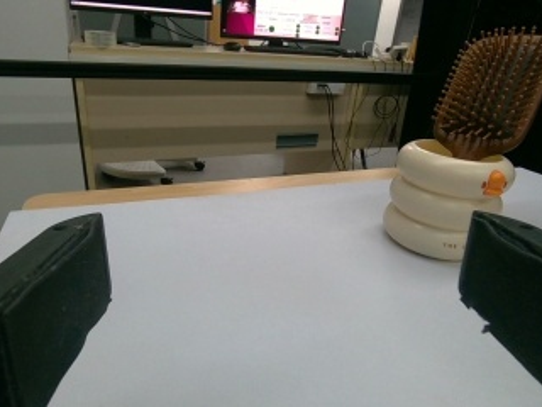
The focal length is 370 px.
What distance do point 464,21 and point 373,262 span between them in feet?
4.255

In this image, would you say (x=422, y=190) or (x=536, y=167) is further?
(x=536, y=167)

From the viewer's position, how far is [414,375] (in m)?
0.235

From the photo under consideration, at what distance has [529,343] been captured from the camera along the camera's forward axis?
75 mm

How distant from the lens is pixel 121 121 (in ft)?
4.391

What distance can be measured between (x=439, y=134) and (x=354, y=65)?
1246 mm

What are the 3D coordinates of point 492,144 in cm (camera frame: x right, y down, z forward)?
(20.7, -5.5, 36.0)

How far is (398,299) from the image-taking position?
30.6 cm

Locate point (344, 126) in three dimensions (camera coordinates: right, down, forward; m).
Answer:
(0.335, -0.355, 1.721)

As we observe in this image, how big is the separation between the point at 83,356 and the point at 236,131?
1399mm

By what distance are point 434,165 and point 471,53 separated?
0.138 metres

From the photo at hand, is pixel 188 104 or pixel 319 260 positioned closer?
pixel 319 260

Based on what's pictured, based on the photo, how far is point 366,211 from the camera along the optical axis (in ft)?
1.517

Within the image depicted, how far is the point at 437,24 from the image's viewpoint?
1.401 meters

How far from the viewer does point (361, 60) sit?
153.5 centimetres

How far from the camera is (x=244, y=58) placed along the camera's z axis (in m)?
1.410
